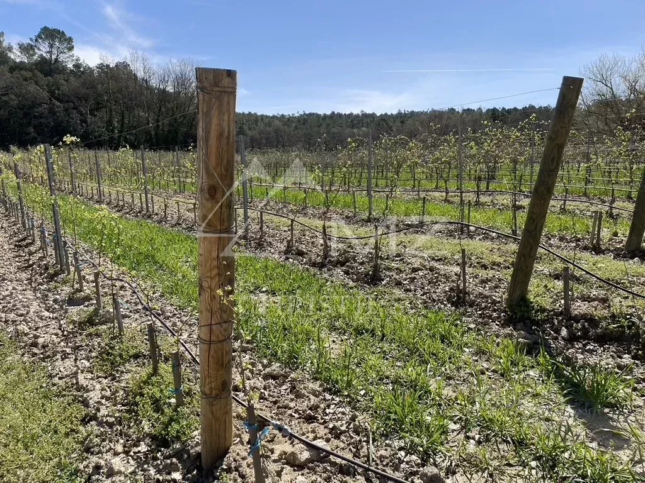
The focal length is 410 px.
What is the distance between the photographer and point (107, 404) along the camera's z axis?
2.96 metres

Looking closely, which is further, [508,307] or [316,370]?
[508,307]

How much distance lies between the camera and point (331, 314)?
14.2 ft

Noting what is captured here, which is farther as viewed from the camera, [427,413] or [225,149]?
[427,413]

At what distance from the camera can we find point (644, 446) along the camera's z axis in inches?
95.6

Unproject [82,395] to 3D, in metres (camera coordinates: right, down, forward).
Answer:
(-1.78, 1.14, 3.05)

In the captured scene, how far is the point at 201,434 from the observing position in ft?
7.84

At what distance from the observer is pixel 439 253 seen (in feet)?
20.5

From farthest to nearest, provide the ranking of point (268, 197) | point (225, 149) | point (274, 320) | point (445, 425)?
point (268, 197) → point (274, 320) → point (445, 425) → point (225, 149)

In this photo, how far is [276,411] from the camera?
2941mm

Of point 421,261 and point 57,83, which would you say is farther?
point 57,83

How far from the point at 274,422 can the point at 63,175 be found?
55.8ft

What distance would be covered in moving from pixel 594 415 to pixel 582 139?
55.3 ft

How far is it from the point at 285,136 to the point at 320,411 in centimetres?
2141

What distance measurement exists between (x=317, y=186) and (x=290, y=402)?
12.7 meters

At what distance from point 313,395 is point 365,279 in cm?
260

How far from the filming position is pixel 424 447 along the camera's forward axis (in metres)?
2.50

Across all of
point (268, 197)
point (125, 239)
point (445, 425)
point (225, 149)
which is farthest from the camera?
point (268, 197)

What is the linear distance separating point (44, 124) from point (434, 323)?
34.2 m

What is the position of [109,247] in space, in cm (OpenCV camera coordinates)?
(-337, 9, 649)

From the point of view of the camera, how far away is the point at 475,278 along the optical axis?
206 inches

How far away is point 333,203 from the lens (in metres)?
11.1

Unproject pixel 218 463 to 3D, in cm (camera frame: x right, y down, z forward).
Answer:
(-60, 129, 239)
